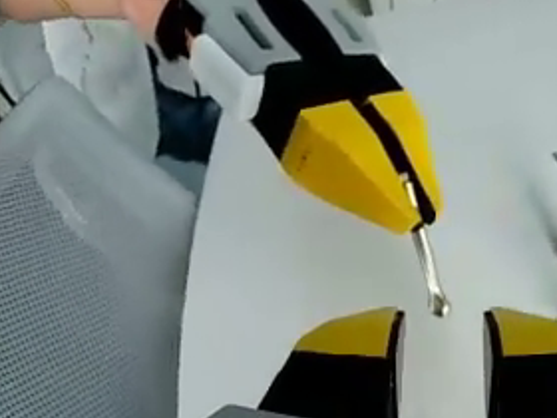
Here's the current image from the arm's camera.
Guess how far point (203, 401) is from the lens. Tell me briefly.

It's about 24 centimeters away.

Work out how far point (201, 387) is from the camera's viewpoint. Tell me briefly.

It's roughly 24 centimeters from the lens.

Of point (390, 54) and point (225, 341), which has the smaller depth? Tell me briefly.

I'd say point (225, 341).

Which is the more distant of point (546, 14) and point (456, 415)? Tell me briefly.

Farther: point (546, 14)

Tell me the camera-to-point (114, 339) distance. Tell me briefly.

It's 27 centimeters away.

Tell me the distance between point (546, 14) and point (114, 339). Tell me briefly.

Looks like 52 centimeters.

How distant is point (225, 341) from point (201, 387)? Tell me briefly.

Looks like 3 centimeters.

